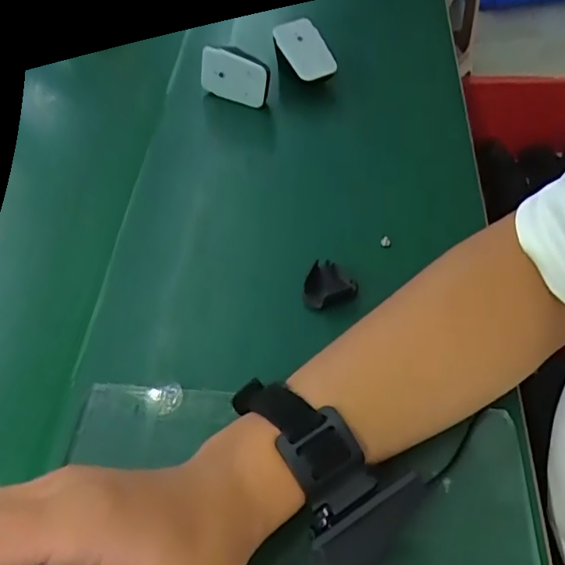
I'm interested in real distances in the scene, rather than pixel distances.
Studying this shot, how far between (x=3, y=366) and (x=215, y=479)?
0.260 meters

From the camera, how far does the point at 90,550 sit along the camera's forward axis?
0.629ft

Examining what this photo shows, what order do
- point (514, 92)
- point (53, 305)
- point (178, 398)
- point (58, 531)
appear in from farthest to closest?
point (514, 92) → point (53, 305) → point (178, 398) → point (58, 531)

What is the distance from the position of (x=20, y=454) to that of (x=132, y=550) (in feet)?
0.627

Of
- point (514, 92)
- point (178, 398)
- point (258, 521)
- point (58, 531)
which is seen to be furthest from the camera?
point (514, 92)

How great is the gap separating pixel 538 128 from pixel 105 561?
86.3 centimetres

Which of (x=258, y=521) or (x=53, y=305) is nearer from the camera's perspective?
(x=258, y=521)

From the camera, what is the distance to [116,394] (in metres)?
0.350

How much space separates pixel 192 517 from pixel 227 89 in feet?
1.382

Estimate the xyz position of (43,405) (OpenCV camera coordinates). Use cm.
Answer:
(-16.6, 8.6, 37.4)

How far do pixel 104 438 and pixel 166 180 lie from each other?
24.9cm

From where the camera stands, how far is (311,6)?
1.774 feet

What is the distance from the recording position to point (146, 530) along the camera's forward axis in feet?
0.668

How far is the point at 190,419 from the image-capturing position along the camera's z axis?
0.339 metres

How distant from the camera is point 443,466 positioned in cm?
31.2

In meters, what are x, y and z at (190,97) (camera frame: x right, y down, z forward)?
(-0.088, -0.177, 0.514)

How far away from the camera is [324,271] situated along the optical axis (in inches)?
16.00

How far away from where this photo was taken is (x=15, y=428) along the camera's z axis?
369mm

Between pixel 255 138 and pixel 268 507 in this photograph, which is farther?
pixel 255 138

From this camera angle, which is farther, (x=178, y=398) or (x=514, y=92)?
(x=514, y=92)

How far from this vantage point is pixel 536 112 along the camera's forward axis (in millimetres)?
795

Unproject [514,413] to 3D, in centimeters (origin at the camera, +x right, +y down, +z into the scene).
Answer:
(14.4, 8.2, 33.4)

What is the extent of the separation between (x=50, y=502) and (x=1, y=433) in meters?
0.213
